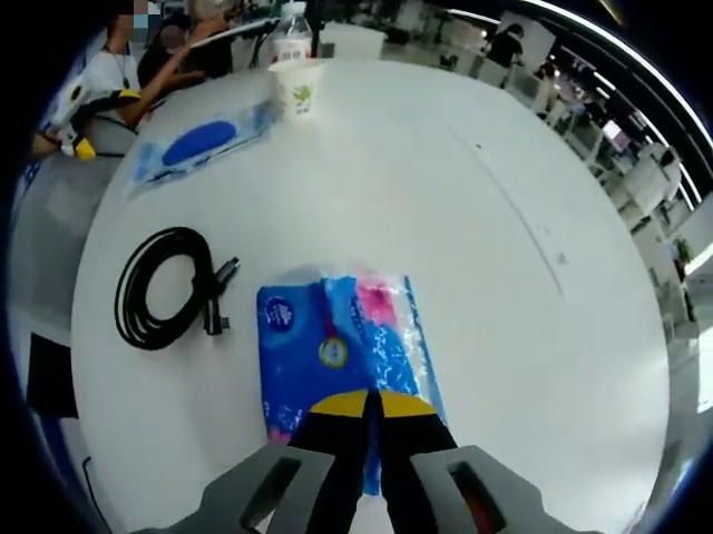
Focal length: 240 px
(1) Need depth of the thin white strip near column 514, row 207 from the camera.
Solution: Around 0.240 meters
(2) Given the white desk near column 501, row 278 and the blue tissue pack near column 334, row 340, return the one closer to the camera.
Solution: The blue tissue pack
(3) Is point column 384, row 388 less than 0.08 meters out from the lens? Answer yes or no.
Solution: No
